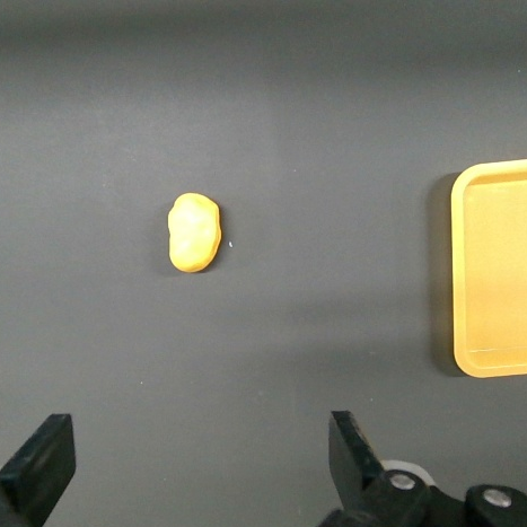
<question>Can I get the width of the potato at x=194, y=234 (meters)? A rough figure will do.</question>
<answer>0.06 m</answer>
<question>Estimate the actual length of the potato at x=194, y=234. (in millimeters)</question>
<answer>94 mm</answer>
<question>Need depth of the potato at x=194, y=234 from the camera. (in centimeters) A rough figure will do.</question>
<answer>50 cm</answer>
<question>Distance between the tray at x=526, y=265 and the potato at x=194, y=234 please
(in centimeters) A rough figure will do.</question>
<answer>42 cm</answer>
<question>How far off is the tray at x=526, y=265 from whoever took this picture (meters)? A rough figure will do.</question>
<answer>0.54 m</answer>
